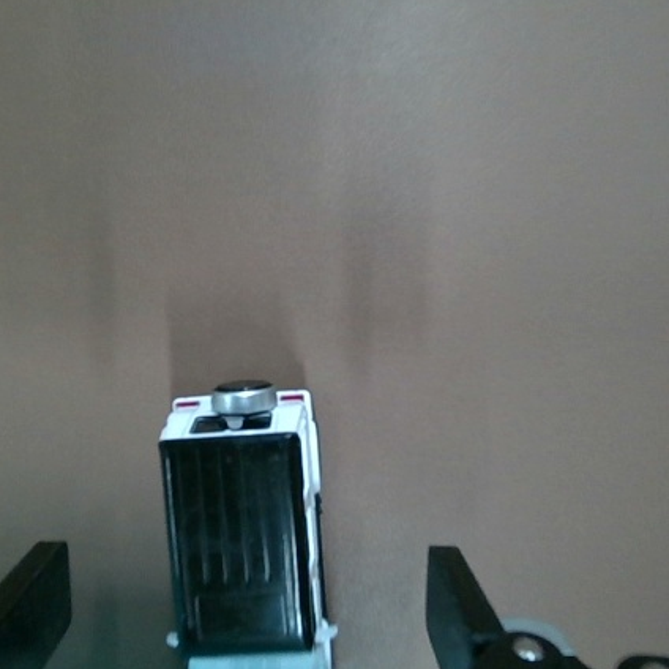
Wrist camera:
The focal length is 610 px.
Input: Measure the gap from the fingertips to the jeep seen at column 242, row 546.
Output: It's 0.014 m.
